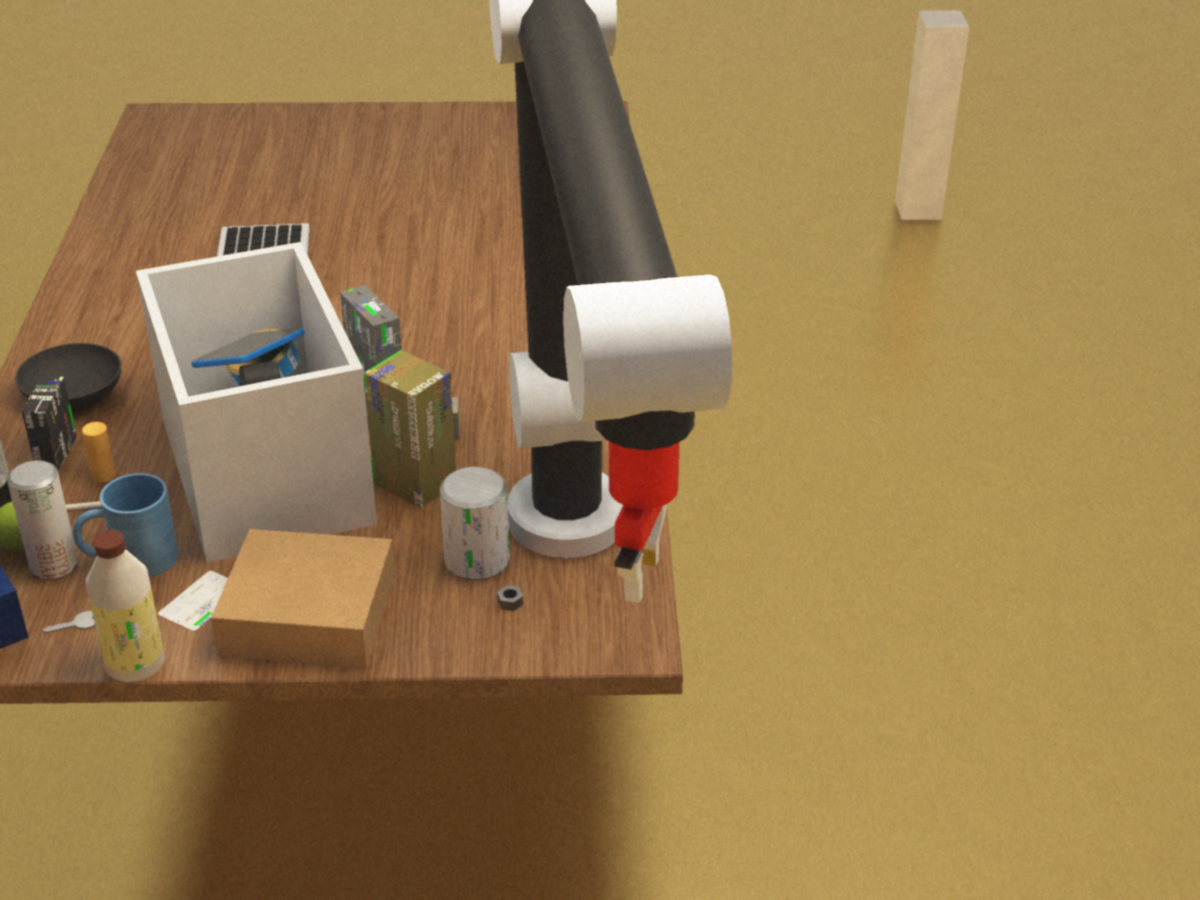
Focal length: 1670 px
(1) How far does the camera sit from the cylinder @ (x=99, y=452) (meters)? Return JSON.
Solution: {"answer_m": 2.00}
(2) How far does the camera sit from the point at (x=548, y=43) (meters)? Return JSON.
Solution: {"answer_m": 1.57}
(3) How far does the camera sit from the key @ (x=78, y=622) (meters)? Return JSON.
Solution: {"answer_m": 1.82}
